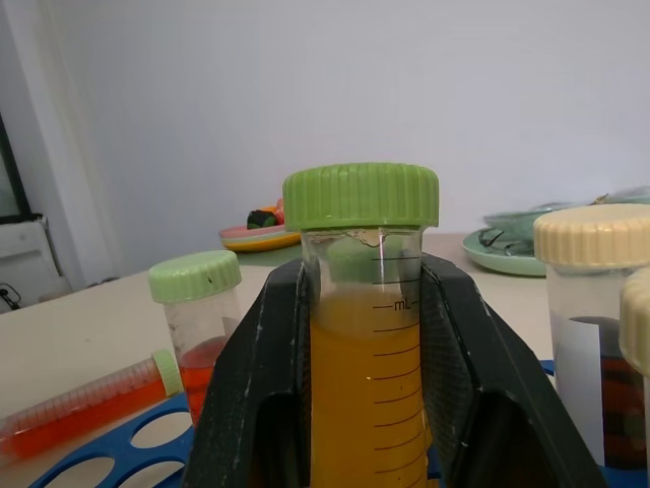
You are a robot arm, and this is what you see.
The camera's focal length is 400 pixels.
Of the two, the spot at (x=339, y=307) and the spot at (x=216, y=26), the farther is the spot at (x=216, y=26).
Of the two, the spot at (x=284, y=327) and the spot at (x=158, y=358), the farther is the spot at (x=158, y=358).
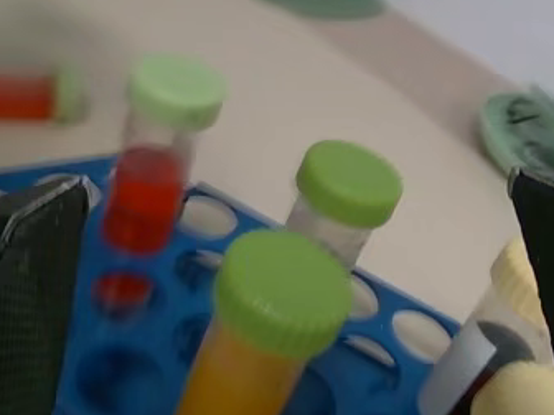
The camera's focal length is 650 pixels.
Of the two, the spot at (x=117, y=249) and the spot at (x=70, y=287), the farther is the spot at (x=117, y=249).
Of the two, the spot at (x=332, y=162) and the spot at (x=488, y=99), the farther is the spot at (x=488, y=99).
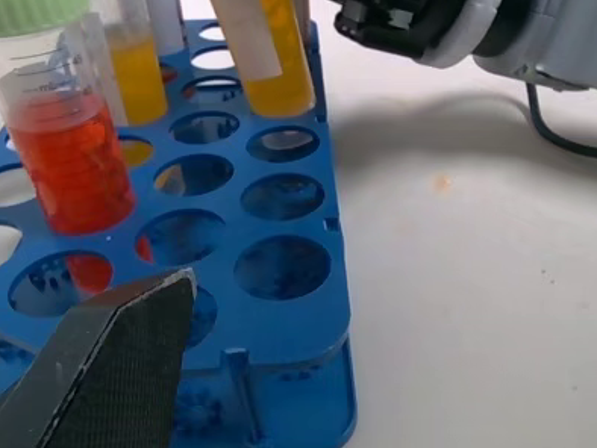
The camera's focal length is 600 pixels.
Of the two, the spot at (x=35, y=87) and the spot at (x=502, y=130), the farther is the spot at (x=502, y=130).
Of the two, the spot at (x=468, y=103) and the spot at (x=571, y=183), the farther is the spot at (x=468, y=103).
